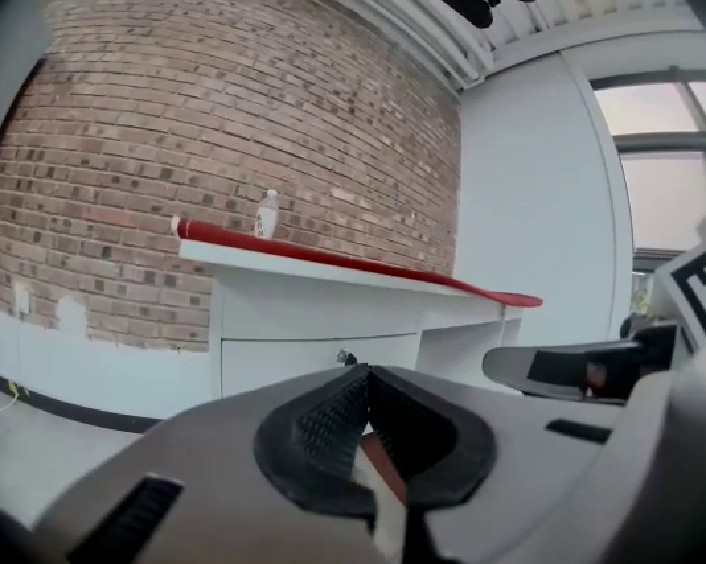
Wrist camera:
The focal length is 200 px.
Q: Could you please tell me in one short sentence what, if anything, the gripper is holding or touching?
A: The gripper does not appear to be holding anything.
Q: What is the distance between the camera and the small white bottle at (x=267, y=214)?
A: Around 583 mm.
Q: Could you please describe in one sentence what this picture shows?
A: A wide-angle view past a gripper with black fingertips shows a white desk with a red covering and a bottle on top, standing in front of a brick wall near a window.
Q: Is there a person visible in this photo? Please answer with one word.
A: No
